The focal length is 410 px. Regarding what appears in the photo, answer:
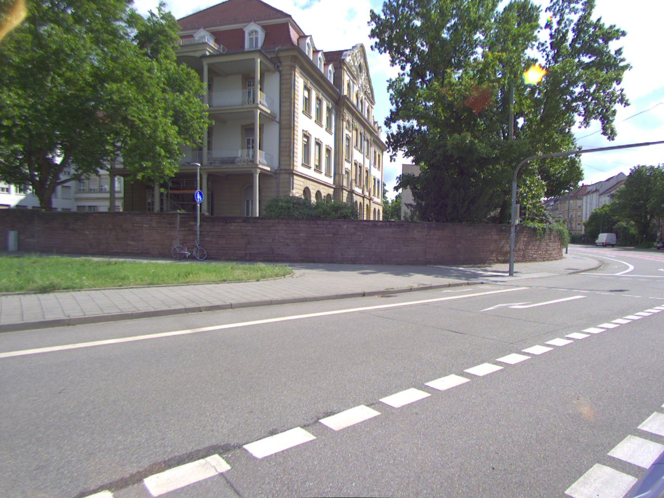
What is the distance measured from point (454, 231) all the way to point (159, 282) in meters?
16.5

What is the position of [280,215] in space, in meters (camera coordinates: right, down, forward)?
(-2.74, -1.74, 22.34)

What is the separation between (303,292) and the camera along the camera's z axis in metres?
11.0

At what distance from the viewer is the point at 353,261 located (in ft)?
70.3

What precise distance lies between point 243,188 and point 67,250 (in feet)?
46.7

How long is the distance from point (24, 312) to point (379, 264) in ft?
51.0

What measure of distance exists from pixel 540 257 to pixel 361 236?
14210mm

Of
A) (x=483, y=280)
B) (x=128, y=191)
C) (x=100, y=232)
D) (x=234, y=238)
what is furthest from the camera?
(x=128, y=191)

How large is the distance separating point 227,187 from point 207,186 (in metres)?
2.01

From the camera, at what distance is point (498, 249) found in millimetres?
24648

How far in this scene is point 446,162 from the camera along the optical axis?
24.5 m

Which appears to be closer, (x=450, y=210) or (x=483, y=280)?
(x=483, y=280)

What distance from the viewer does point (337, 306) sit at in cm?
966

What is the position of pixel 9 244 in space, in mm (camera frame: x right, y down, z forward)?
(-18418, -238, 24362)

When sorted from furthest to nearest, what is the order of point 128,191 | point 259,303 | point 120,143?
point 128,191 → point 120,143 → point 259,303

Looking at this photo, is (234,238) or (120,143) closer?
(234,238)

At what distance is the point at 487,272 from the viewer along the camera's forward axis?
19209 mm

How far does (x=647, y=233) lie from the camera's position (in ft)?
252

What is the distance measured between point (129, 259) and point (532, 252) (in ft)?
77.5

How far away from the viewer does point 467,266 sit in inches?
847

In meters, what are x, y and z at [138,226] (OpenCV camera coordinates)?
(-10.01, -1.10, 21.82)

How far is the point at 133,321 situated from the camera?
7739 mm
